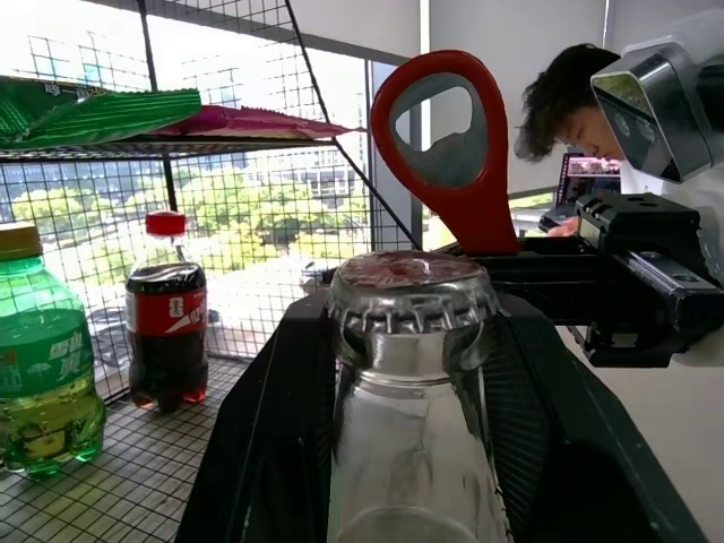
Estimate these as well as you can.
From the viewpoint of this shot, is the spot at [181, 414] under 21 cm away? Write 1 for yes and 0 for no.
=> 0
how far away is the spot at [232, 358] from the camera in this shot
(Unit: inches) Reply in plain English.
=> From the viewpoint of this photo, the spot at [232, 358] is 17.7 in away.
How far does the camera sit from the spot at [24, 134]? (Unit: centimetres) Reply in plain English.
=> The range from the camera to the spot at [24, 134] is 13.0 cm.
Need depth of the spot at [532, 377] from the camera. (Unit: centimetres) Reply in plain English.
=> The spot at [532, 377] sits 6.9 cm from the camera.
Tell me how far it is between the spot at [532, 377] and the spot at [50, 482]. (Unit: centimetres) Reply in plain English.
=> As the crow flies, the spot at [532, 377] to the spot at [50, 482] is 33.2 cm.
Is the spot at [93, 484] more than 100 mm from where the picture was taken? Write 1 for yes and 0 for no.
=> 1
